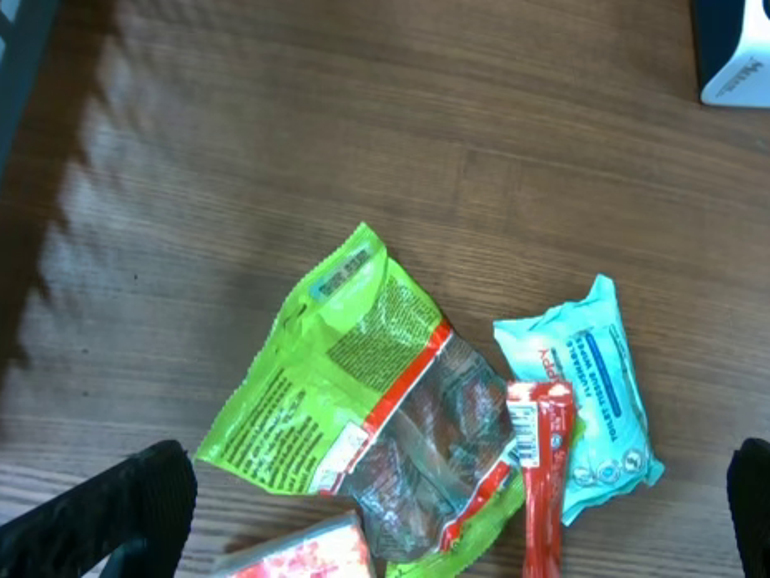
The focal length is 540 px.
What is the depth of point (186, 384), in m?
0.29
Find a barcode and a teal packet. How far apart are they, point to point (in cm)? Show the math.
Barcode: at (520, 409), depth ≈ 28.0 cm
Teal packet: at (565, 346), depth ≈ 30.4 cm
Difference across the image ≈ 4.1 cm
Depth difference = 30.4 - 28.0 = 2.4 cm
Straight-line distance = √(difference across the image² + depth difference²) = √(4.1² + 2.4²) = 4.8 cm
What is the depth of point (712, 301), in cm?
36.0
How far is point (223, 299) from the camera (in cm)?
29.7
